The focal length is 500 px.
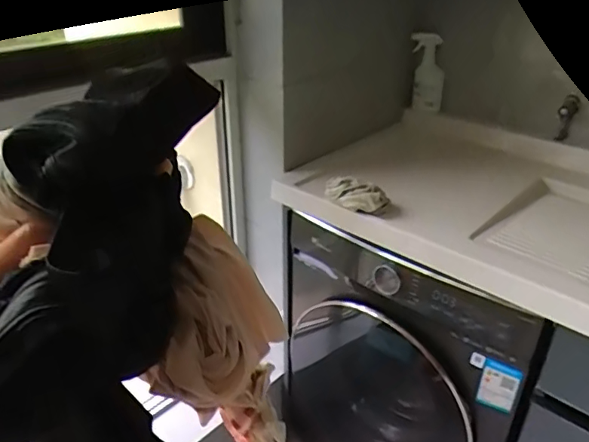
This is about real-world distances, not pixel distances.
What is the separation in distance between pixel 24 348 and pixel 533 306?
83.1 cm

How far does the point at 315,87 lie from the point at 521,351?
716 mm

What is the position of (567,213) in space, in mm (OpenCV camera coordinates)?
(580, -15, 1071)

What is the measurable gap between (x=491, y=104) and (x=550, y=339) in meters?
0.868

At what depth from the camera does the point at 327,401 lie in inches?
57.65

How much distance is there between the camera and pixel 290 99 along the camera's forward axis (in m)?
1.124

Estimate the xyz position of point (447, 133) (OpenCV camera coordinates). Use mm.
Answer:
(426, -242, 1402)

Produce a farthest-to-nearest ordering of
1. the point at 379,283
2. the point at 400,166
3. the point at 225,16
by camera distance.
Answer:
the point at 400,166, the point at 225,16, the point at 379,283

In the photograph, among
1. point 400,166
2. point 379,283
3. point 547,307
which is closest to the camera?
point 547,307

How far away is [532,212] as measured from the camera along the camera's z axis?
3.474ft

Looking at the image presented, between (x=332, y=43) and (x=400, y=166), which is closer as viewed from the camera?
(x=332, y=43)

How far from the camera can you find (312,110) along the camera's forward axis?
3.984 feet

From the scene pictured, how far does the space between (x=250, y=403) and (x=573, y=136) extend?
1.169 metres

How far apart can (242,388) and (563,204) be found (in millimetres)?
1004

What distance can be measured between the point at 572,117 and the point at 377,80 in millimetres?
485

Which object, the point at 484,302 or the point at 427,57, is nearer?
the point at 484,302

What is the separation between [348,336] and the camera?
151.2 centimetres

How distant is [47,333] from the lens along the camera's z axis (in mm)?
210

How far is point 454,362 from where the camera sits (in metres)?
1.008

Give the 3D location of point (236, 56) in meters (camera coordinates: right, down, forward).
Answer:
(-0.128, -0.362, 1.107)

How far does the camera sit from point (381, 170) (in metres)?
1.349

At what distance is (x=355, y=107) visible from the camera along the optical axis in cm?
133.1
